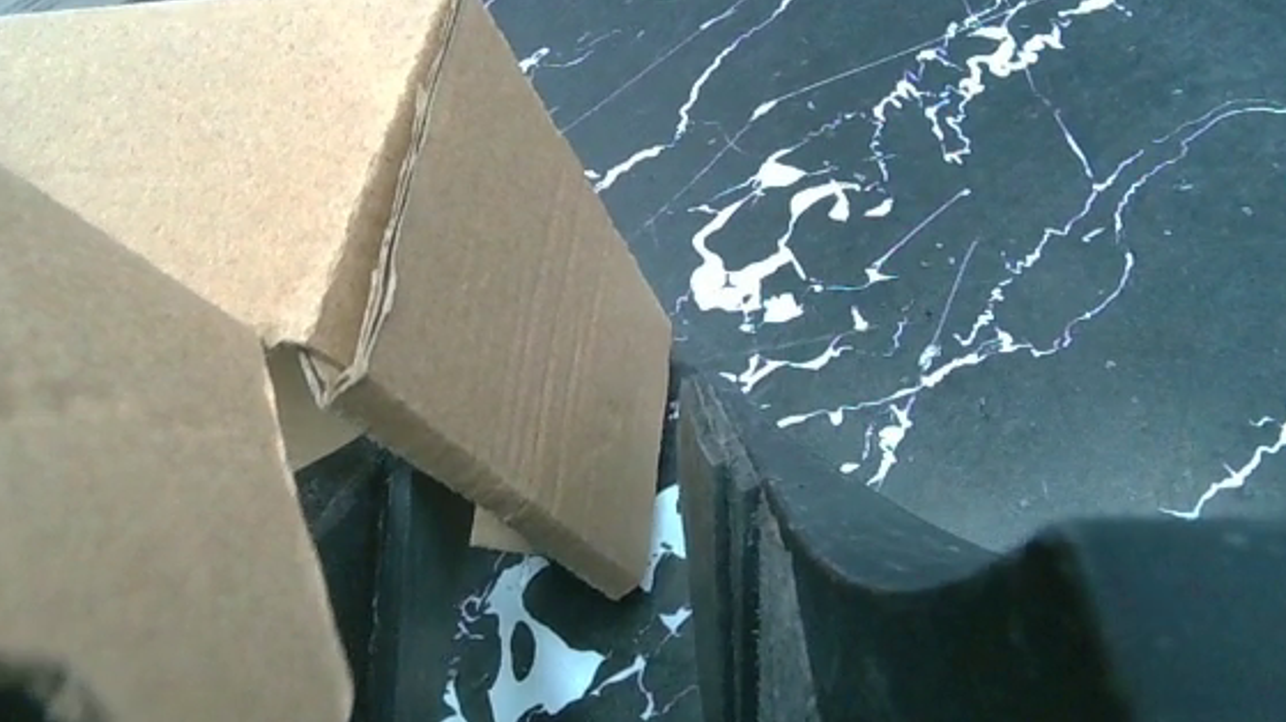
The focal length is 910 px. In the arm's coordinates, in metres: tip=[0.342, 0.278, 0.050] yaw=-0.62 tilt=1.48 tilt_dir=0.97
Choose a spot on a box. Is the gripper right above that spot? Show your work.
Box: at (337, 159)
Going straight down, the gripper lands at: (573, 395)
Gap right in the picture ≈ -0.005 m
Gap up in the picture ≈ -0.005 m (measured in the arm's xy plane; from this camera angle, the point appears above the landing spot)
Picture right, in the arm's axes = (cos(yaw), sin(yaw)) = (cos(-0.62), sin(-0.62)) = (0.814, -0.581)
Picture up, in the arm's axes = (-sin(yaw), cos(yaw)) = (0.581, 0.814)
Move = gap right · picture right + gap up · picture up = -0.005 · (0.814, -0.581) + (-0.005) · (0.581, 0.814) = (-0.007, -0.001) m
New position = tip + move = (0.342, 0.278) + (-0.007, -0.001) = (0.335, 0.277) m
Distance to move = √((-0.007)² + (-0.001)²) = 0.007 m
Lined up (within 0.02 m)? 0.007 < 0.02, so yes
